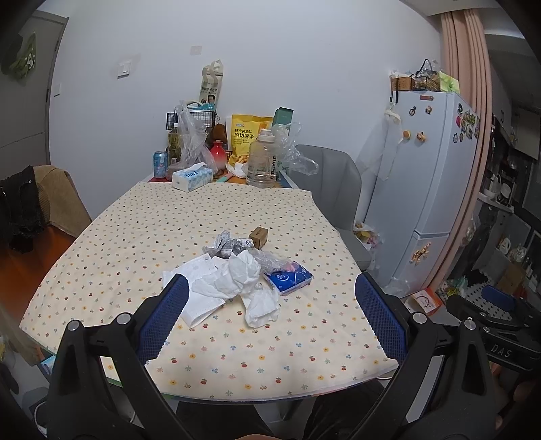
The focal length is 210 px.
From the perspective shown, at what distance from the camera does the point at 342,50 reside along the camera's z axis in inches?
38.05

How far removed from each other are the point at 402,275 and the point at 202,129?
140.5 cm

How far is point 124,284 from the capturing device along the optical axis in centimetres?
28.3

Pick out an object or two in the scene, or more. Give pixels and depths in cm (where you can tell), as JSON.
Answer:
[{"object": "large water jug", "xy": [263, 161]}, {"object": "table", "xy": [135, 236], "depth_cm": 41.1}, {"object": "tissue box", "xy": [192, 176], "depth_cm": 67.8}, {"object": "small brown box", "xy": [258, 236], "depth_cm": 43.4}, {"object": "blue tissue pack", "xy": [288, 277], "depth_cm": 34.5}]

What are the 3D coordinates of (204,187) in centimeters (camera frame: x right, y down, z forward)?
(-24.7, -11.1, 74.2)

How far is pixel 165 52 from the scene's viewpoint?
83.5 centimetres

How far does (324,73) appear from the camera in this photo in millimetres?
1035

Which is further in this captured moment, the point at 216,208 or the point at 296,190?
the point at 296,190

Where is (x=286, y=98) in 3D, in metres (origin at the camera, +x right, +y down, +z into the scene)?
(0.098, -0.701, 1.090)

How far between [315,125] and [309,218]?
822 millimetres

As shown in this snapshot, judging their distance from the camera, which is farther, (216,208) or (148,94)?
(148,94)

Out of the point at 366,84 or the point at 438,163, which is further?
the point at 366,84

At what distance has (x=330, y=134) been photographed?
48.02 inches

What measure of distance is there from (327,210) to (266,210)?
0.738 meters

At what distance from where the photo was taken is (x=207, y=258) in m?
0.341

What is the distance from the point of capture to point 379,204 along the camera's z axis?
1351 millimetres

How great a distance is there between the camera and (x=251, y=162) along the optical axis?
797 millimetres

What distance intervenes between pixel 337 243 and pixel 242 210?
11.25 inches
